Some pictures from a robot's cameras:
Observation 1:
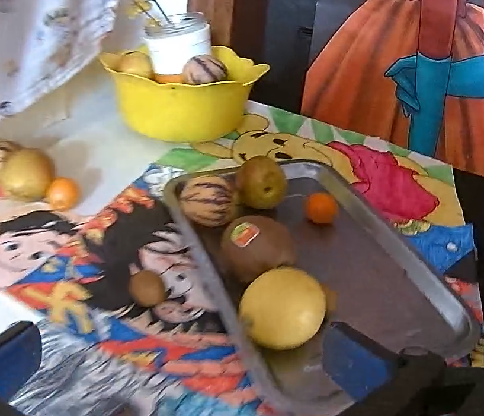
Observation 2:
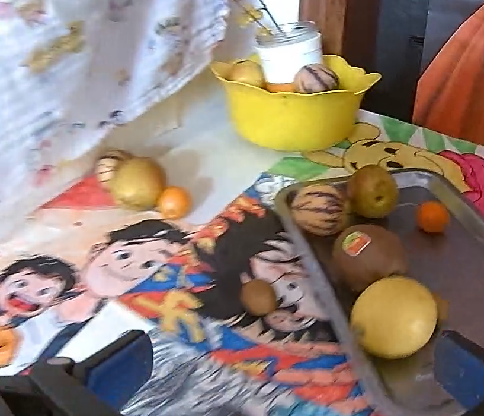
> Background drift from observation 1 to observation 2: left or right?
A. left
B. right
B. right
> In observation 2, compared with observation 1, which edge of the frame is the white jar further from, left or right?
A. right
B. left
B. left
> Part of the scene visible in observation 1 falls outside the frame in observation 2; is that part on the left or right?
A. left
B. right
B. right
